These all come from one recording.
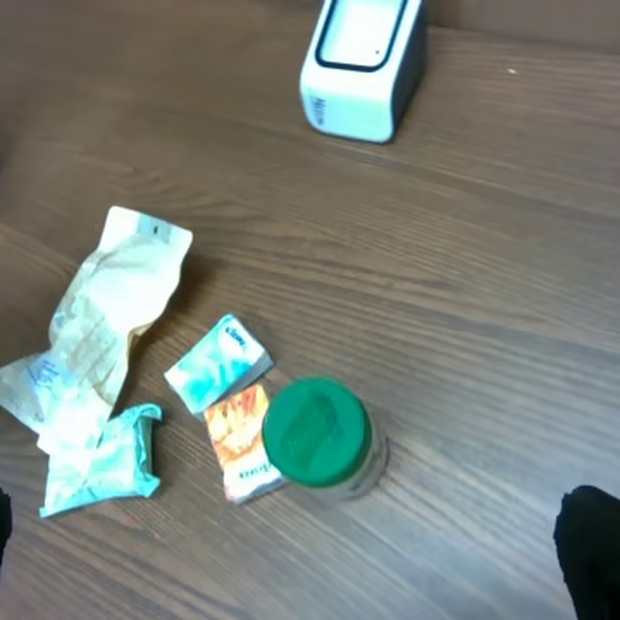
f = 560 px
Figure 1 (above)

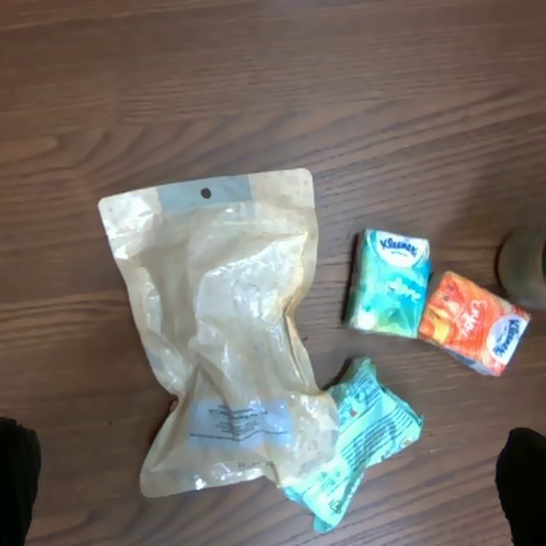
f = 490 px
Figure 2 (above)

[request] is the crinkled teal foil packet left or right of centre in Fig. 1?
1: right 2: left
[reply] 2
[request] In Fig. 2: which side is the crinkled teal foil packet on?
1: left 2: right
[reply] 2
